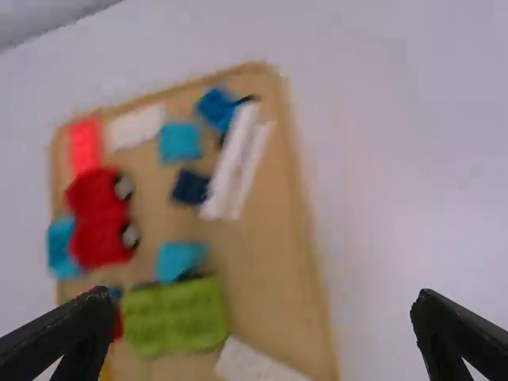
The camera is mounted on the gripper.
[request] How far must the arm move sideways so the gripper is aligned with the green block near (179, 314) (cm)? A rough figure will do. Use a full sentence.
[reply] Taken left-right from the claw, the green block near (179, 314) is located 7 cm left.
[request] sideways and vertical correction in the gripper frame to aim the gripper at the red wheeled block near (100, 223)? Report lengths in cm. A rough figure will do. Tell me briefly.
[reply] Shift 15 cm left and 8 cm down.
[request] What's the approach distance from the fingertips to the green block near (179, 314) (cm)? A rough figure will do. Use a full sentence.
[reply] Along the gripper's pointing direction, the green block near (179, 314) lies ahead of the fingertips by 12 cm.
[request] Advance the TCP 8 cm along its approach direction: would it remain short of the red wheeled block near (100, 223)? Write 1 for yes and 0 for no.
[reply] 1
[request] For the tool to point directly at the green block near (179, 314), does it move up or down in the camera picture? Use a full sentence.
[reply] The gripper, to aim squarely at the green block near (179, 314), must move in the image down.
